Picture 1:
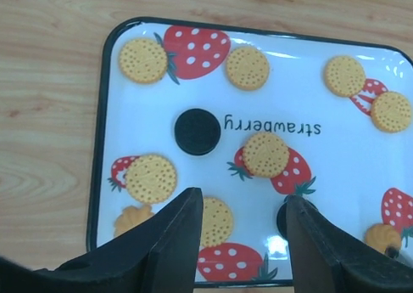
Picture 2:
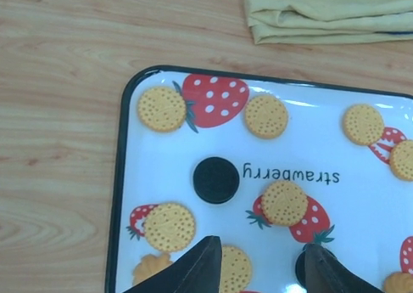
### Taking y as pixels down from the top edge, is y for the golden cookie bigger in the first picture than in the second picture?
no

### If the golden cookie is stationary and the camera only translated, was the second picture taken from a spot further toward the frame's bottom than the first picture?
no

